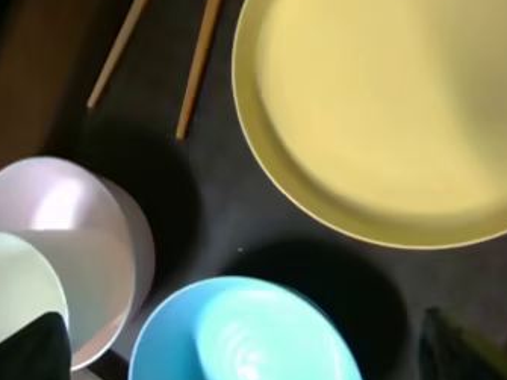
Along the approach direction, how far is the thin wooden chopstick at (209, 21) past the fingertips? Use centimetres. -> About 22.7 cm, forward only.
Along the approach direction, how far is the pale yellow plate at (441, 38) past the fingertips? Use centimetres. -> About 18.3 cm, forward only.
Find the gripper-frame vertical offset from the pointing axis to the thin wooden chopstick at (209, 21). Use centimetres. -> The gripper should go 3.2 cm up.
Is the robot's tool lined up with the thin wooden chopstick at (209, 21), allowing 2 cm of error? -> No.
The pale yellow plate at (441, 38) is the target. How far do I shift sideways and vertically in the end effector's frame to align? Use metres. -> It's 0.104 m right and 0.030 m up.
